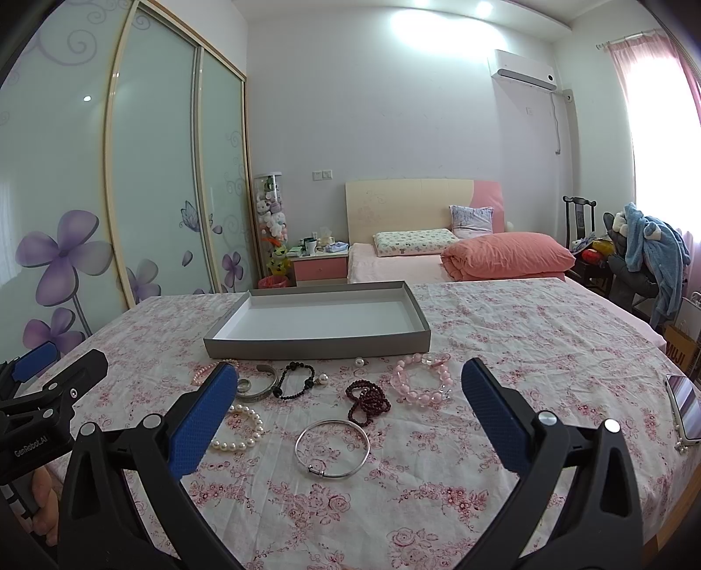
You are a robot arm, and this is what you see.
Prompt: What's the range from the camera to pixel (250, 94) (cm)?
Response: 200.7 cm, roughly.

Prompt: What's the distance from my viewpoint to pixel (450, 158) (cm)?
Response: About 218.5 cm.

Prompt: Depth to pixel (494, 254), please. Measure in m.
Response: About 1.200 m.

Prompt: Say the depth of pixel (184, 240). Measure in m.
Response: Pixel (184, 240) sits about 1.371 m away.

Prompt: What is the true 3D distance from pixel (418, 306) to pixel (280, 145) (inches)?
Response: They're about 91.3 in apart.

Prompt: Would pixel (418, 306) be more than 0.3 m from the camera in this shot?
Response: Yes

